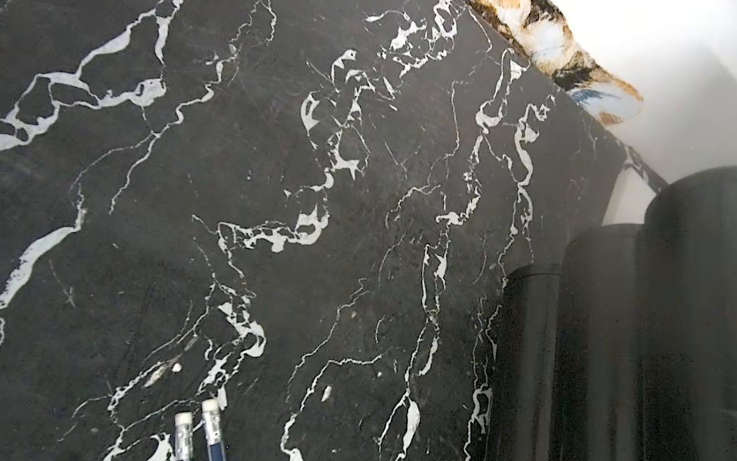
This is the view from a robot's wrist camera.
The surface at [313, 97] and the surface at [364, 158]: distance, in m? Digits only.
0.048
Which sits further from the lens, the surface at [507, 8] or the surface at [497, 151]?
surface at [507, 8]
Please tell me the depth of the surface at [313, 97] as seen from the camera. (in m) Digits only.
0.337
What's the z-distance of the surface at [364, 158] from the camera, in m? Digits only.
0.334
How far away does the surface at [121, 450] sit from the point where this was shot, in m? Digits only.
0.222
